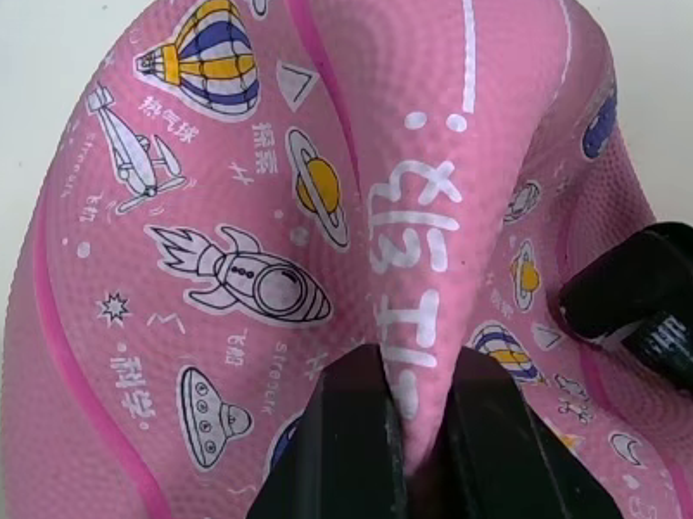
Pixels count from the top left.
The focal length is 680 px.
Need depth of the spot at pixel (x=636, y=227) from the camera. Answer in cm. A rough figure will do. -> 17 cm
Depth of the spot at pixel (x=171, y=128) minus depth of the spot at pixel (x=500, y=403) in cm? A rough figure will do. -> 6 cm
The spot at pixel (x=659, y=393) — depth in cm? A rough figure will do. -> 15 cm
How far into the scene is the spot at pixel (x=69, y=403), counting from the camera in cm? A rough figure will do. -> 11 cm
how far the spot at pixel (x=636, y=227) from the spot at pixel (x=659, y=393)
Answer in cm. A rough figure will do. -> 4 cm
Determine whether the spot at pixel (x=531, y=381) is positioned at a distance of less than 6 cm from the camera. -> no
Could you estimate how far the spot at pixel (x=597, y=87) is from the camera in cm? A rough figure will do. -> 14 cm
